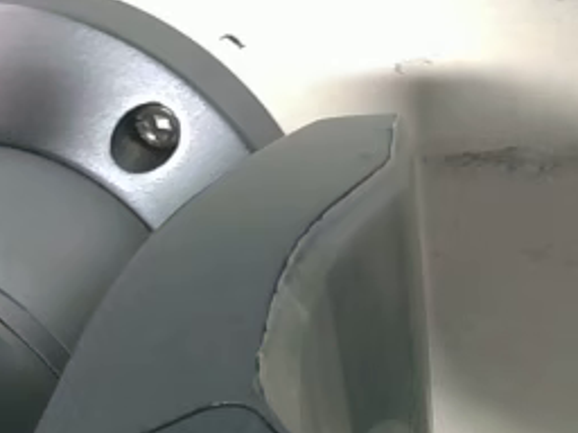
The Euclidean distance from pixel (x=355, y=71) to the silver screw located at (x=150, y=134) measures 40 mm.
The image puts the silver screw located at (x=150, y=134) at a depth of 167 mm.
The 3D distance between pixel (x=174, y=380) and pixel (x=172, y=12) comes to 103 mm.
